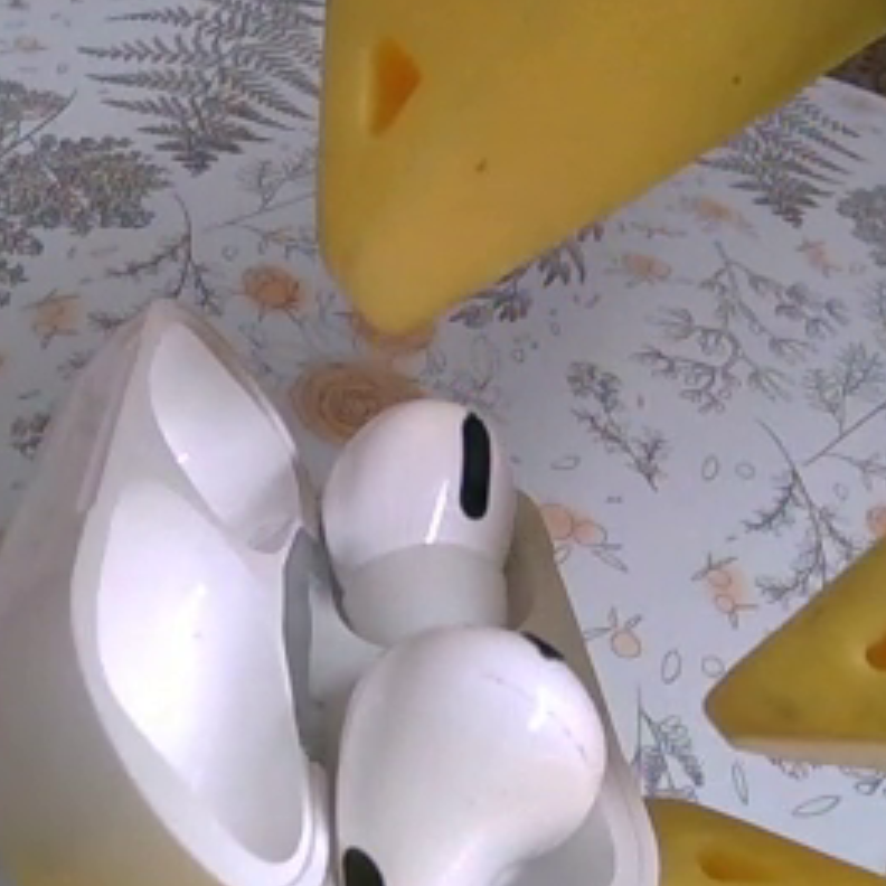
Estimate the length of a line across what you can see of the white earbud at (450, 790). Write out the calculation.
Real size ≈ 1.4 cm
Endpoints: (337, 790), (599, 790)
Apparent size = 599 − 337 = 262 px
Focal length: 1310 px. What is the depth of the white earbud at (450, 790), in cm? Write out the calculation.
Distance from the camera = focal length × real size ÷ apparent size = 1310 × 1.4 ÷ 262 = 7.0 cm
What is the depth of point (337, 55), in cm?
9.2
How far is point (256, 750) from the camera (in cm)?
7.3
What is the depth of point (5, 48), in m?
0.481
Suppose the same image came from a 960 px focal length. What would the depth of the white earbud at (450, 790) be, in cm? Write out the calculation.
Distance from the camera = focal length × real size ÷ apparent size = 960 × 1.4 ÷ 262 = 5.1 cm
